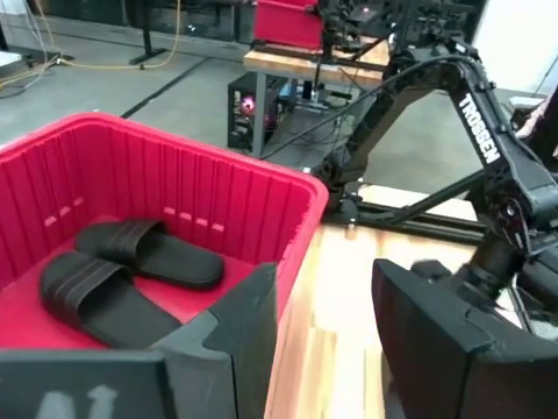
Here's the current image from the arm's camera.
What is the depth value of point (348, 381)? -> Roughly 21.2 inches from the viewpoint.
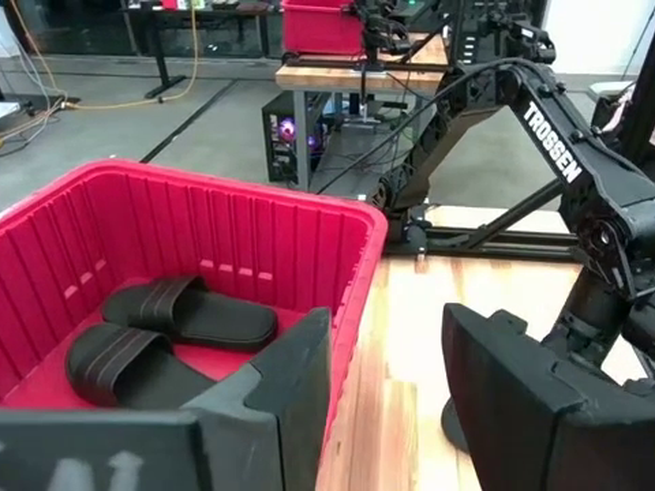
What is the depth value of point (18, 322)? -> Roughly 22.0 inches from the viewpoint.
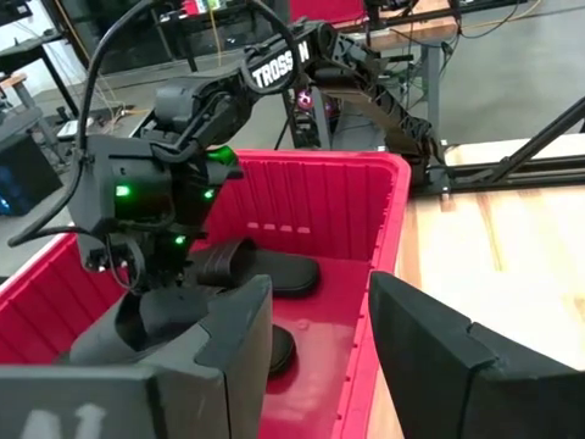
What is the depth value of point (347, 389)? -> Roughly 12.2 inches from the viewpoint.
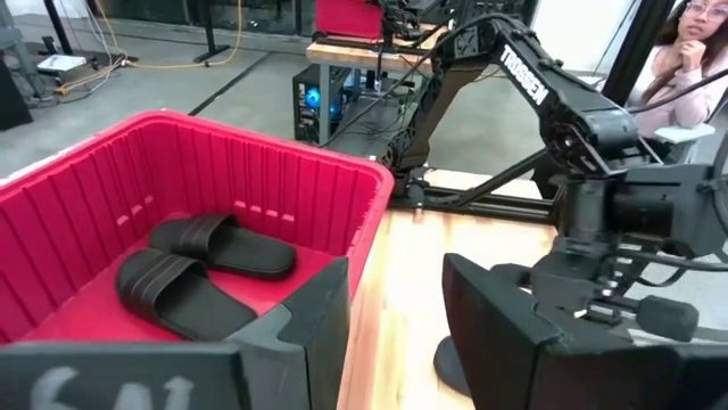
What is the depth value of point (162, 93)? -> Roughly 134.1 inches from the viewpoint.
